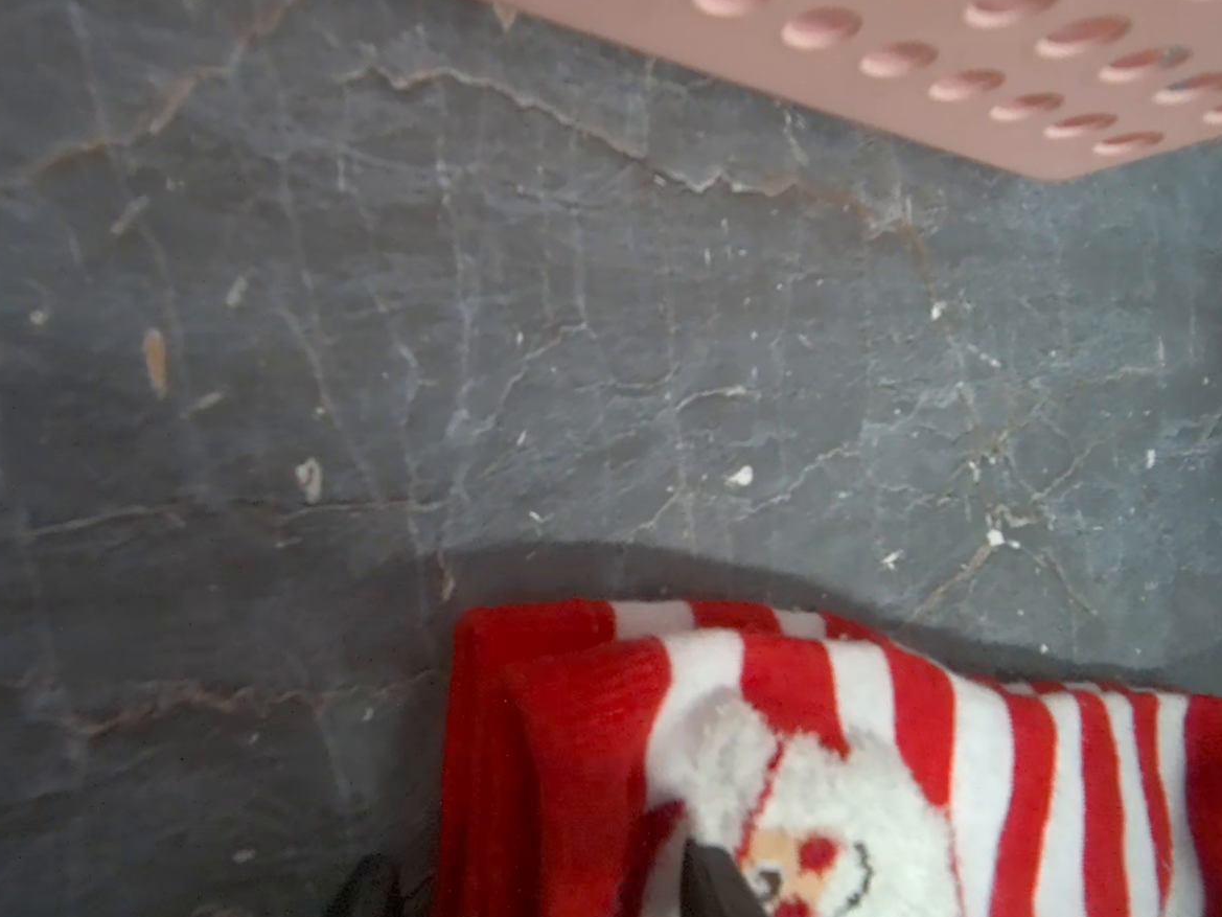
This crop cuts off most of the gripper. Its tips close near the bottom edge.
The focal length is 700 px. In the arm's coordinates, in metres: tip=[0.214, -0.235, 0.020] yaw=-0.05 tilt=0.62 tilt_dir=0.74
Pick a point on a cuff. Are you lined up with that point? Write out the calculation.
Cuff: pixel (591, 723)
Spot straight below the gripper: (533, 901)
Gap right in the picture ≈ 0.003 m
Gap up in the picture ≈ 0.026 m
Picture right, in the arm's axes = (cos(yaw), sin(yaw)) = (cos(-0.05), sin(-0.05)) = (0.999, -0.050)
Picture up, in the arm's axes = (-sin(yaw), cos(yaw)) = (0.050, 0.999)
Move = gap right × picture right + gap up × picture up = 0.003 × (0.999, -0.050) + 0.026 × (0.050, 0.999) = (0.004, 0.026) m
Target = tip + move = (0.214, -0.235) + (0.004, 0.026) = (0.218, -0.209) m
Distance to move = √(0.004² + 0.026²) = 0.026 m
Lined up (within 0.02 m)? 0.026 ≥ 0.02, so no
